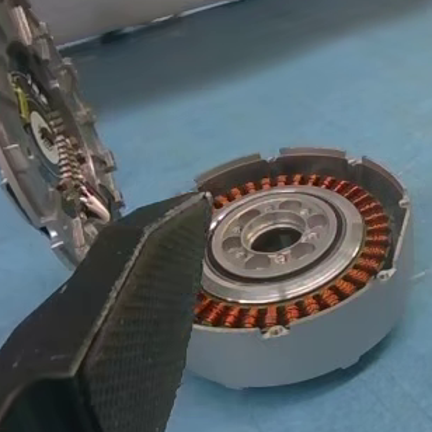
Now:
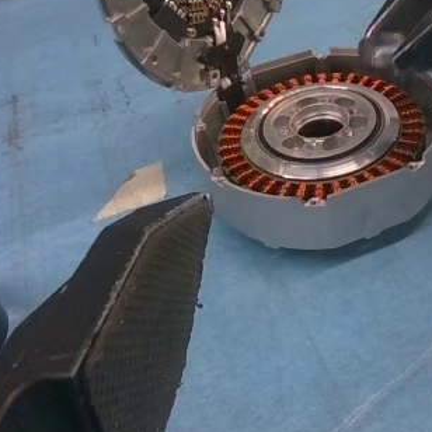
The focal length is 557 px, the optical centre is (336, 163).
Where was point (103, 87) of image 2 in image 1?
hidden
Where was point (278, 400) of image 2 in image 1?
out of view
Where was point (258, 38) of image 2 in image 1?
moved
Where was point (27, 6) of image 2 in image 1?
out of view
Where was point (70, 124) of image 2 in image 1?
hidden
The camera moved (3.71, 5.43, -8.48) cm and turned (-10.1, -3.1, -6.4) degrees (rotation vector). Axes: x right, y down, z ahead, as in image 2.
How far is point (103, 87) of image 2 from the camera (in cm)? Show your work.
Same point in image 1: hidden, so can't triangulate
Depth by eye ≈ 30.1 cm
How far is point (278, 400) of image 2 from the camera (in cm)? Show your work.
Same point in image 1: out of view, so can't triangulate
Depth by eye ≈ 15.2 cm
